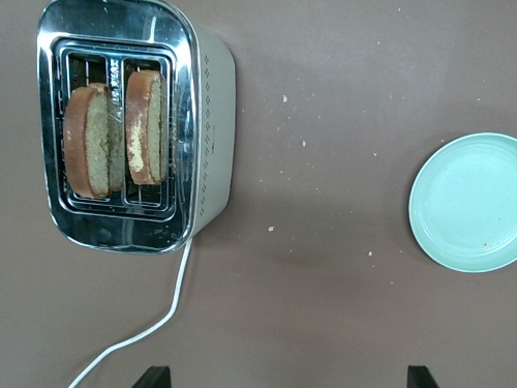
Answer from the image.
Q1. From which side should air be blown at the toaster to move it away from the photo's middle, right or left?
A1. Right.

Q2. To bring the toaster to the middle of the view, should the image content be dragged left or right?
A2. Right.

